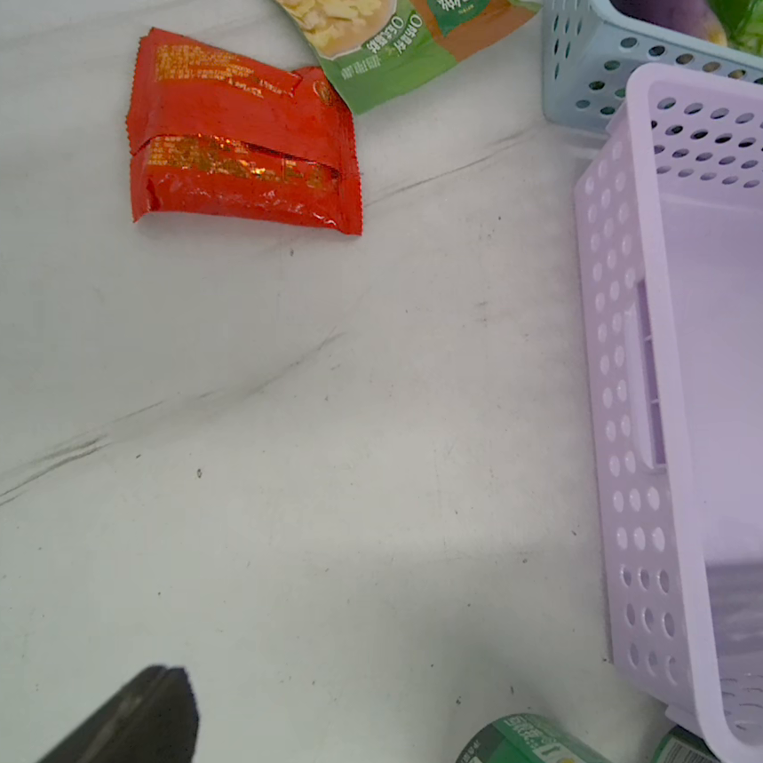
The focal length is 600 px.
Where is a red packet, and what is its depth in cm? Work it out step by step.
Position in the image: (241, 131)
Edges: (127, 123), (353, 138)
Size in pixels = √((353 - 127)² + (138 - 123)²) = 226 px
True size ≈ 9.8 cm
Distance from the camera = focal length × true size / size in pixels = 600 × 9.8 / 226 = 26.0 cm
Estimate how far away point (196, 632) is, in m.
0.230
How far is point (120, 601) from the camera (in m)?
0.225
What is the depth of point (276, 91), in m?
0.274
